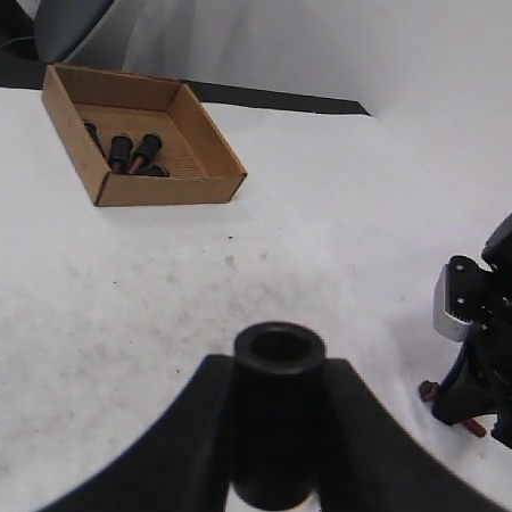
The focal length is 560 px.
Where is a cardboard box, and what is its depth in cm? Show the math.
Pixel: (135, 105)
Edges: (59, 135), (221, 135)
Apparent size = 221 − 59 = 162 px
Actual size ≈ 16.2 cm
Depth = focal length × actual size ÷ apparent size = 560 × 16.2 ÷ 162 = 56.0 cm
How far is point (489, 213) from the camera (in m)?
0.83
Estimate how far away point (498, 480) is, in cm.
47.7
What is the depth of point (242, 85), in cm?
122.9
